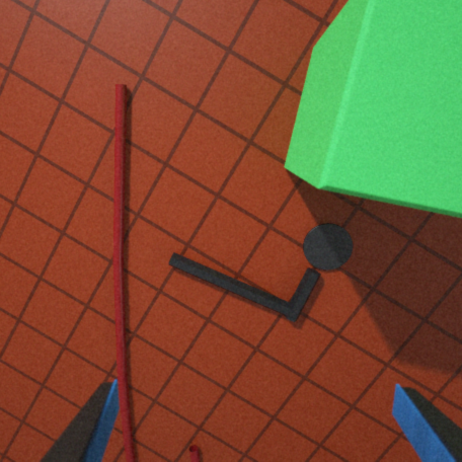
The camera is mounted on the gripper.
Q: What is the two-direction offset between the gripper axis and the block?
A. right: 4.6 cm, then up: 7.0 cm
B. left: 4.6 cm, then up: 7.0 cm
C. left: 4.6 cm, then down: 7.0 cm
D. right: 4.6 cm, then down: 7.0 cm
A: A
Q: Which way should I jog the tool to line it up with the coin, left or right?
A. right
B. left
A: A
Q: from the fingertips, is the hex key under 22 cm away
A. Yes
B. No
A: A
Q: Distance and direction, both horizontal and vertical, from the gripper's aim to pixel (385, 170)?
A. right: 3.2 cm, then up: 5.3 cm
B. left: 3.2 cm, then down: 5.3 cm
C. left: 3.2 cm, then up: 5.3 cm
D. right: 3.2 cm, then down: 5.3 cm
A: A
